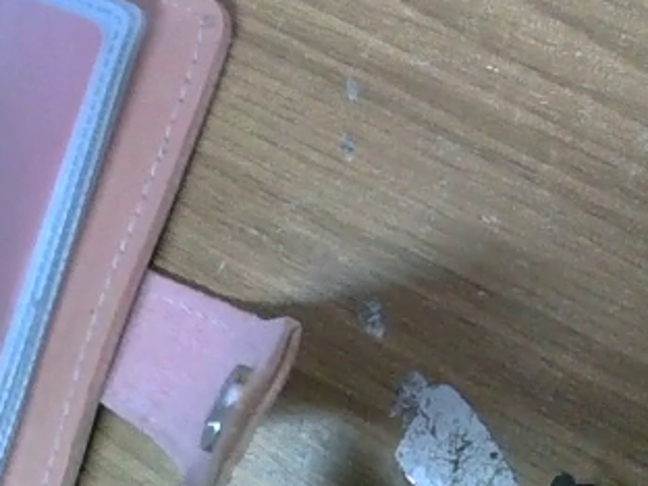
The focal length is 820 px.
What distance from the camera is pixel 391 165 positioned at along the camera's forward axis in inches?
4.29

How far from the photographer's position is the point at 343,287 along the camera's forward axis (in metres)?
0.112

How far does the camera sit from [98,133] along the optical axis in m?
0.120

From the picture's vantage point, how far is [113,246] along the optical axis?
12.2 cm

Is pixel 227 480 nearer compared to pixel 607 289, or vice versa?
pixel 607 289

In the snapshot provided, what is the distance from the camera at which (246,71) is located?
119 mm

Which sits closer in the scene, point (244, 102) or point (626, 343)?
point (626, 343)

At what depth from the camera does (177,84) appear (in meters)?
0.121

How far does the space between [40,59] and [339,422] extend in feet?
0.225

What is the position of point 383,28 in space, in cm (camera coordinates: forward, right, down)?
(11.0, 0.8, -2.9)

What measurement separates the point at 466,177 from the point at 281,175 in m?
0.027

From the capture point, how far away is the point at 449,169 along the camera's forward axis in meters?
0.105

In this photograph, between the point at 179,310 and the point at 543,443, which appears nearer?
the point at 543,443

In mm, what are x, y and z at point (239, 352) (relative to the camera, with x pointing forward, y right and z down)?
(116, -12, 15)

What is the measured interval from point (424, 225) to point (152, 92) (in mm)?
45

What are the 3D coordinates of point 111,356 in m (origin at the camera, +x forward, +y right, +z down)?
(0.123, -0.032, 0.017)

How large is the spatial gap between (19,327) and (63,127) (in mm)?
31

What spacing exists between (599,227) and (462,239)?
17mm

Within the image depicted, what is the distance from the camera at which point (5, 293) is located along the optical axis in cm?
12.5

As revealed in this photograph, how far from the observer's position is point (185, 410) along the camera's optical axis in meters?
0.119
